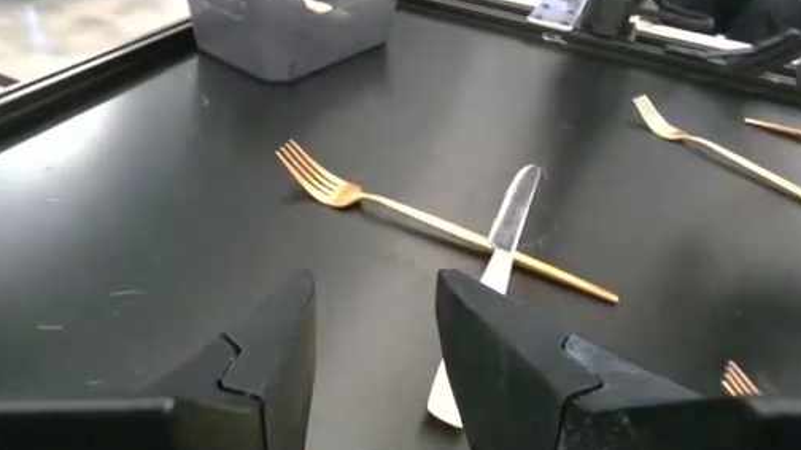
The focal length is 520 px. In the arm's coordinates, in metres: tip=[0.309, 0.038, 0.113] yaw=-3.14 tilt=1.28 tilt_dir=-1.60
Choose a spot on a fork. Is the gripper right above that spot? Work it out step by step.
Fork: at (429, 215)
Spot straight below the gripper: below the image
Error right in the image ≈ 0.062 m
Error up in the image ≈ 0.177 m
Image right, in the arm's axes = (cos(yaw), sin(yaw)) = (cos(-3.14), sin(-3.14)) = (-1.000, -0.002)
Image up, in the arm's axes = (-sin(yaw), cos(yaw)) = (0.002, -1.000)
Move = error right * image right + error up * image up = 0.062 * (-1.000, -0.002) + 0.177 * (0.002, -1.000) = (-0.062, -0.177) m
New position = tip + move = (0.309, 0.038) + (-0.062, -0.177) = (0.247, -0.139) m
Distance to move = sqrt((-0.062)^2 + (-0.177)^2) = 0.188 m
Lined up (within 0.02 m)? 0.188 >= 0.02, so no
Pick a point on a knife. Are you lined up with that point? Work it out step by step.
Knife: at (501, 239)
Spot straight below the gripper: below the image
Error right in the image ≈ 0.104 m
Error up in the image ≈ 0.160 m
Image right, in the arm's axes = (cos(yaw), sin(yaw)) = (cos(-3.14), sin(-3.14)) = (-1.000, -0.002)
Image up, in the arm's axes = (-sin(yaw), cos(yaw)) = (0.002, -1.000)
Move = error right * image right + error up * image up = 0.104 * (-1.000, -0.002) + 0.160 * (0.002, -1.000) = (-0.104, -0.160) m
New position = tip + move = (0.309, 0.038) + (-0.104, -0.160) = (0.205, -0.122) m
Distance to move = sqrt((-0.104)^2 + (-0.160)^2) = 0.191 m
Lined up (within 0.02 m)? 0.191 >= 0.02, so no
